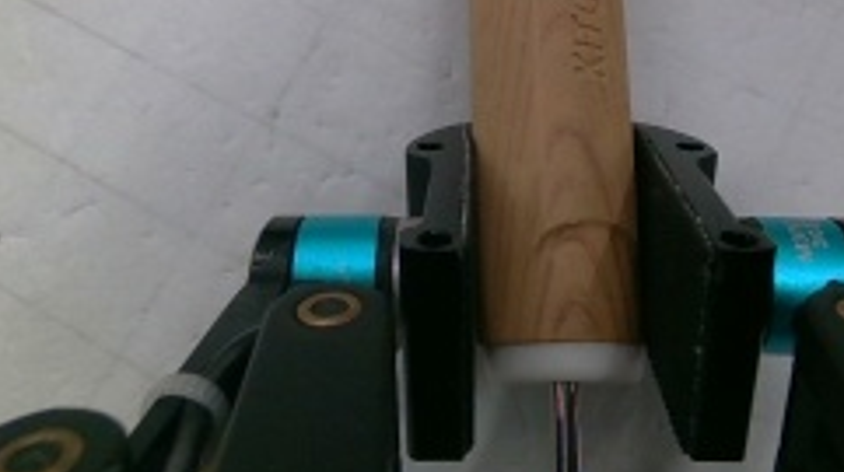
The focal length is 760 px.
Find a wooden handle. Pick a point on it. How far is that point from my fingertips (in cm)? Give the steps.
Where the fingertips would meet: pixel (544, 207), depth ≈ 11.4 cm
Wooden handle: pixel (555, 134), depth ≈ 8.1 cm
Ahead = object depth - fingertip depth = 8.1 - 11.4 = -3.3 cm
Right of the fingertips ≈ -0.2 cm
Down from the fingertips ≈ -1.0 cm
Straight-line distance = √(ahead² + right² + down²) = √((-3.3)² + (-0.2)² + (-1.0)²) = 3.5 cm
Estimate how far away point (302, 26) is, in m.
0.120
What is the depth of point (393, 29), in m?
0.120
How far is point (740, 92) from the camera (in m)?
0.118
